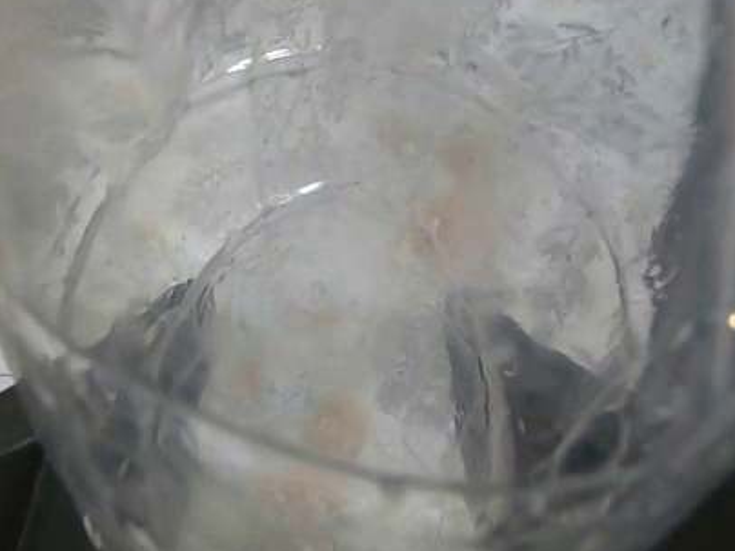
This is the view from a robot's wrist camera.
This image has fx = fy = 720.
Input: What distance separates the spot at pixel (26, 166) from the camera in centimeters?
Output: 23.9
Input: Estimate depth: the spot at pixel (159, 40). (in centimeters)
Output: 25.2
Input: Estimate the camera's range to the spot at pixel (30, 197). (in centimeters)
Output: 23.7
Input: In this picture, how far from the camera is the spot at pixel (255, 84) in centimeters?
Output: 25.1
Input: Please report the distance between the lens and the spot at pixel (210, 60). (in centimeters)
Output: 25.2
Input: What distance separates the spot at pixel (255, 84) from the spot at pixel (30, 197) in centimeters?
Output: 8.7
